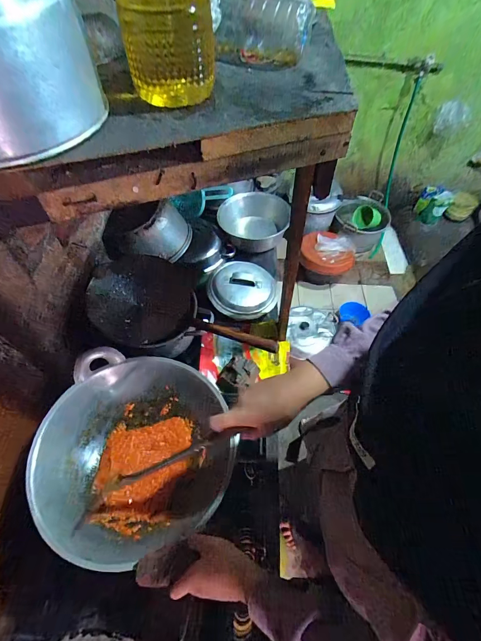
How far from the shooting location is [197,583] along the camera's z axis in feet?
1.423

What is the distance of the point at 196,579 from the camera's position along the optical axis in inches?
17.10

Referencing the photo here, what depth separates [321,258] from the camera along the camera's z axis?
1731 mm

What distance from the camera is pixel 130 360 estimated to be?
0.685 metres

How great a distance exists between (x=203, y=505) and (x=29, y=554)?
0.318 m

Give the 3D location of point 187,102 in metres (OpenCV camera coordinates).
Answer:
(-0.063, -0.260, 0.385)

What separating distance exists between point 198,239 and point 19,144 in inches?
32.90

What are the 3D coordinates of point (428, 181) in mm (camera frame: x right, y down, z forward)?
(1145, -846, 1971)

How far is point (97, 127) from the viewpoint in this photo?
34.3 centimetres

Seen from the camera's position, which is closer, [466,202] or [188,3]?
[188,3]

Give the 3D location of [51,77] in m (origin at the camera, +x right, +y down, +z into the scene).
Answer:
(-0.169, -0.216, 0.288)

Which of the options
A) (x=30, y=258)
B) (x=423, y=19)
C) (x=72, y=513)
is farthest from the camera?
(x=423, y=19)

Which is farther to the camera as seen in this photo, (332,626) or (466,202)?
(466,202)

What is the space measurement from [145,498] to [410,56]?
201.1 centimetres

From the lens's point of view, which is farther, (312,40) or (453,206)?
(453,206)

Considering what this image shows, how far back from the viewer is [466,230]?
6.814 feet

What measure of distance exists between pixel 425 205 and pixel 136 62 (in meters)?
2.182

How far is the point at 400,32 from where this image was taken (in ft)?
4.512

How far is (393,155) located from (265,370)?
5.359 ft

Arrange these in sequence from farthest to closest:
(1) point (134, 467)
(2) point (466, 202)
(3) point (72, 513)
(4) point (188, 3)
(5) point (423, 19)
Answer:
(2) point (466, 202) > (5) point (423, 19) > (1) point (134, 467) > (3) point (72, 513) > (4) point (188, 3)

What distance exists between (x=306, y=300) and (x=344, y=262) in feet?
0.954

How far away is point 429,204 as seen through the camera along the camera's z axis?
204.8cm

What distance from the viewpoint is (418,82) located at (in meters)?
1.543
